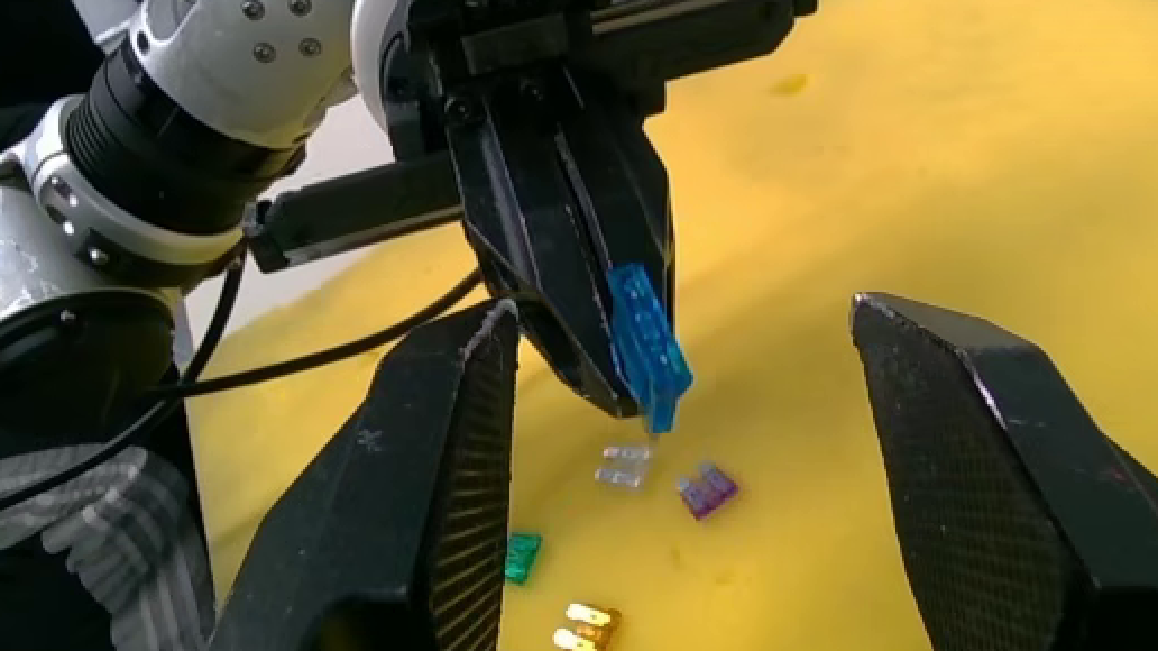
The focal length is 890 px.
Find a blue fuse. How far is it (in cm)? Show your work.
Location: (656, 371)
Opposite edges: (610, 270), (674, 414)
Apparent size = sqrt((674 - 610)^2 + (414 - 270)^2) = 158 px
True size: about 2.0 cm
Distance = focal length * true size / apparent size = 890 * 2.0 / 158 = 11.3 cm
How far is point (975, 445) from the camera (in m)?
0.071
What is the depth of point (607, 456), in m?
0.339
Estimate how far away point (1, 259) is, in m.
0.255
